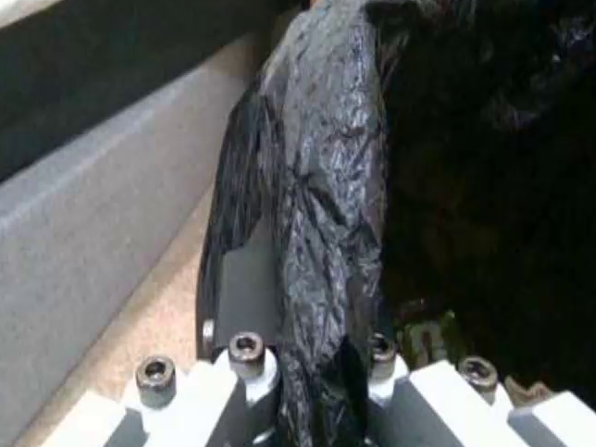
1. Who is nearer to the camera, the spot at (258, 235) or the spot at (43, 192)?
the spot at (258, 235)
2. What's the distance from my viewpoint to the spot at (75, 102)? Answer in cm.
45.4 centimetres
3. Which is more close to camera, the spot at (154, 304) or the spot at (25, 341)?
the spot at (25, 341)
4. If I drew a straight line from the spot at (258, 235) to the spot at (25, 341), how long would it be? Answer in cm.
39.2 centimetres
5. how far is it the spot at (43, 192) to the spot at (154, 304)
Answer in cm.
19.9 centimetres
6. For my depth test, please say which of the spot at (205, 99) and the spot at (103, 318) is the farther object.
the spot at (205, 99)
7. Any idea how far the spot at (205, 99) is from the spot at (75, 102)? Answer in cm.
27.6 centimetres
